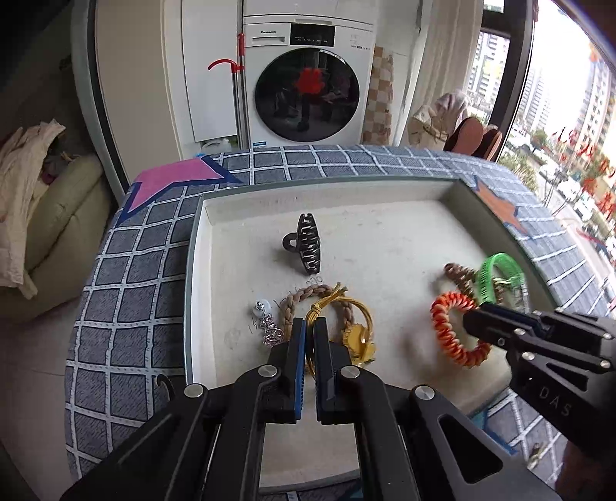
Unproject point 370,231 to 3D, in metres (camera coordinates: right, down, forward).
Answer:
(0.054, -0.029, 0.209)

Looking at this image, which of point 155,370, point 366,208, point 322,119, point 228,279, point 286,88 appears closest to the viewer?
point 155,370

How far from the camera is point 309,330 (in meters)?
0.119

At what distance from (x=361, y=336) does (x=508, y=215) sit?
32.1 centimetres

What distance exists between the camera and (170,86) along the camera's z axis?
518mm

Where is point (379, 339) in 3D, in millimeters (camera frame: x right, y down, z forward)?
(45, 50, 146)

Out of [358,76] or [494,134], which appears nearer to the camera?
[494,134]

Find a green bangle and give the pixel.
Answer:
[496,270]

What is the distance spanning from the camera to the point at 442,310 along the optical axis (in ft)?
0.437

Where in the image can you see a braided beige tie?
(303, 294)

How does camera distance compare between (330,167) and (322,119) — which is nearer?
(330,167)

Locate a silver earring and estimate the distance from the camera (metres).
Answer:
(265,318), 0.148 metres

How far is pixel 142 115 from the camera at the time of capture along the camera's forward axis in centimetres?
53.7

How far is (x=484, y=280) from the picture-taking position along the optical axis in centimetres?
15.0

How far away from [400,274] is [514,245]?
14.1cm

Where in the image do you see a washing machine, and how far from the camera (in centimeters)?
[308,77], 81.6 centimeters

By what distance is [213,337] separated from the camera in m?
0.142

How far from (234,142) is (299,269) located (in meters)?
1.105

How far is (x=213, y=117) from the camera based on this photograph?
0.889 meters

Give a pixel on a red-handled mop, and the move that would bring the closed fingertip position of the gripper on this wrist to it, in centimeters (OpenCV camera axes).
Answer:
[238,77], offset (-25.3, -69.0, 49.0)

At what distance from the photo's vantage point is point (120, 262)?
7.03 inches

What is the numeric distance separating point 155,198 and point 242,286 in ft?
0.615

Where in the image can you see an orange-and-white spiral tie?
[448, 335]
